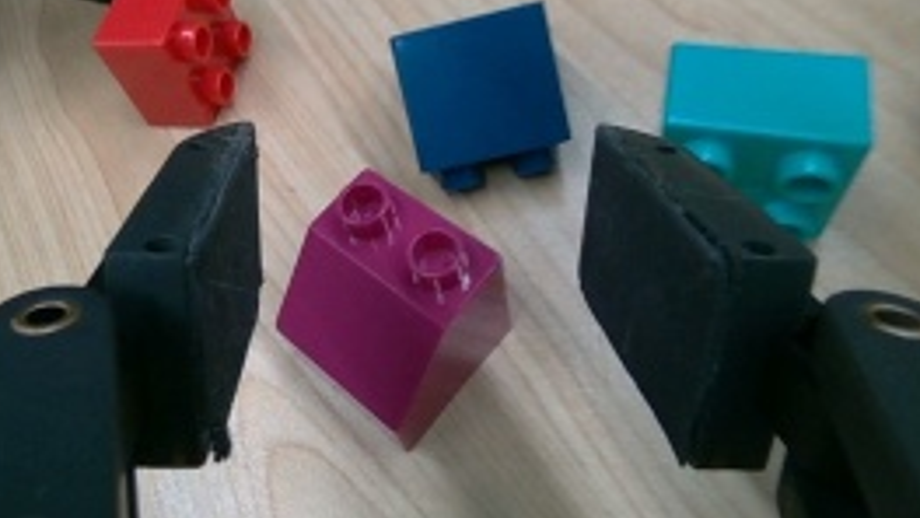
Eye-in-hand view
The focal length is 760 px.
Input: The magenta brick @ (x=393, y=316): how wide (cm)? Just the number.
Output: 3.8
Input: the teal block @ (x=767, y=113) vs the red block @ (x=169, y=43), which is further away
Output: red block
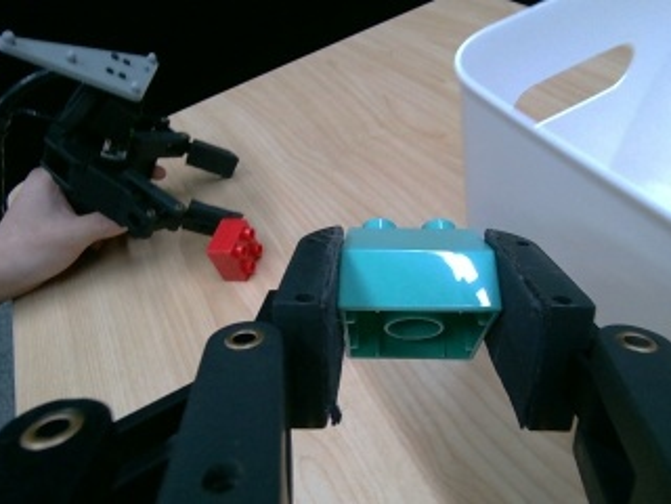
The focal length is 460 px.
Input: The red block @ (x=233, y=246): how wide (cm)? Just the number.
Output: 3.7
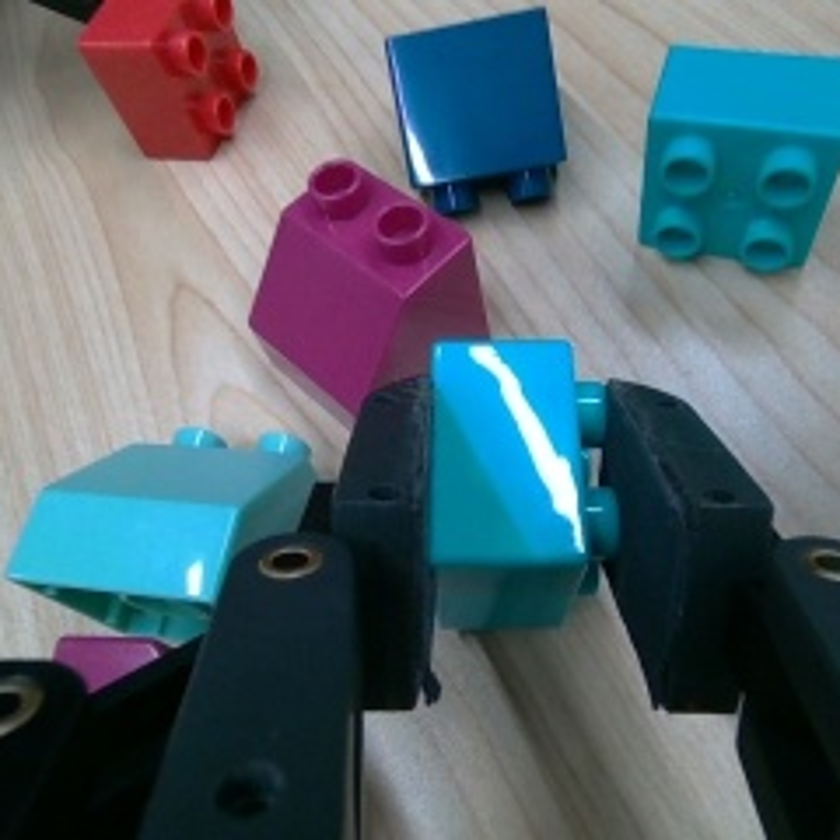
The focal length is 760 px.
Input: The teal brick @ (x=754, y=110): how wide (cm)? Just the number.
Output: 3.0
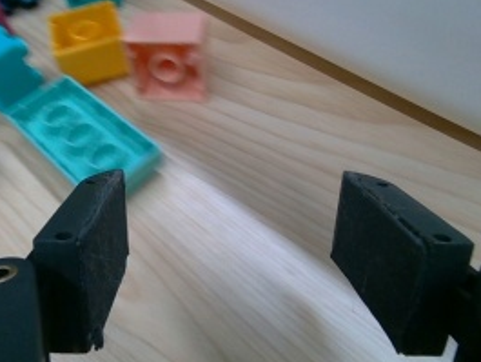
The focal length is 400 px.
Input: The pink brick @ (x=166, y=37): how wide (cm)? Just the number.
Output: 3.1
